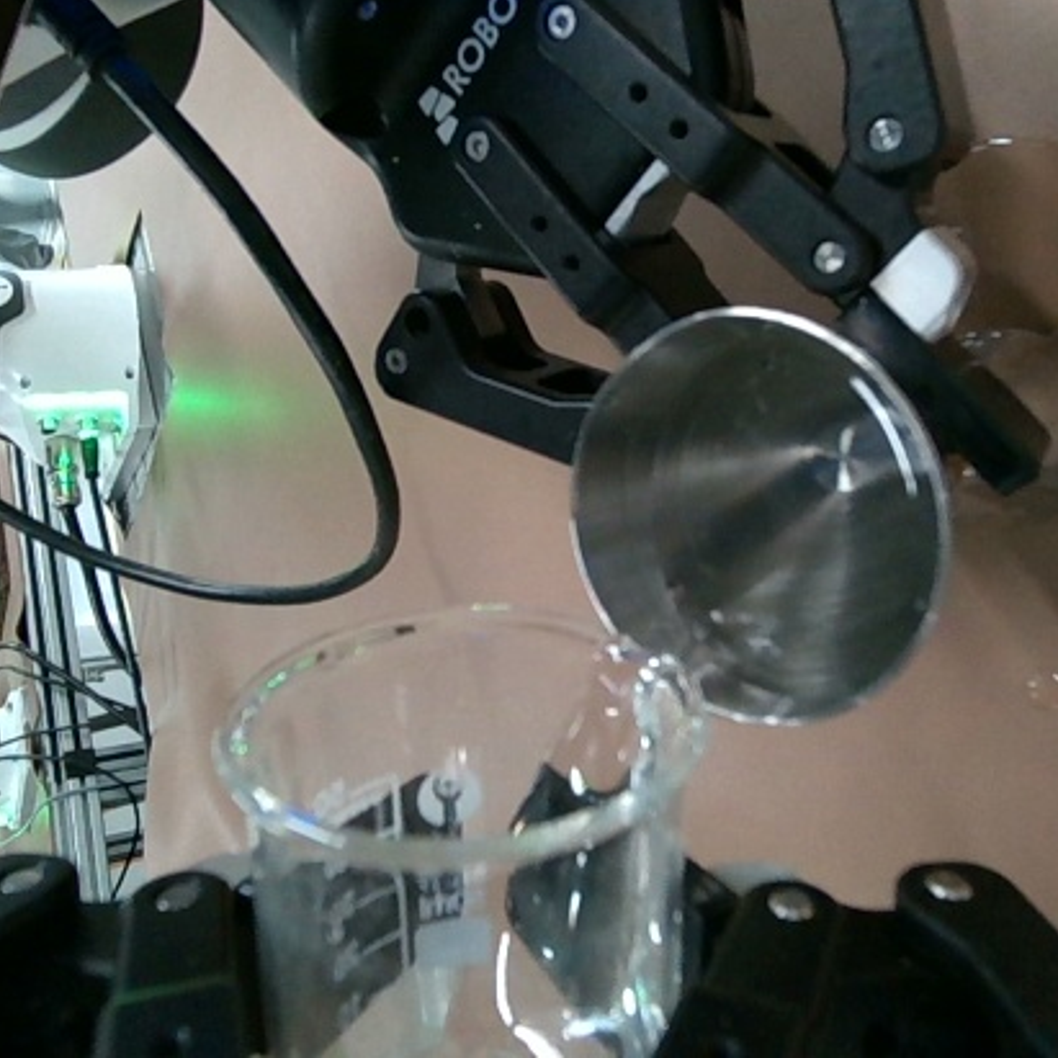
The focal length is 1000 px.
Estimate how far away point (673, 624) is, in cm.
15.7
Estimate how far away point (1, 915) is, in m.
0.099
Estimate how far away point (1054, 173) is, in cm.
21.6
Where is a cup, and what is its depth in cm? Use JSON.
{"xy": [456, 781], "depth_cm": 15.1}
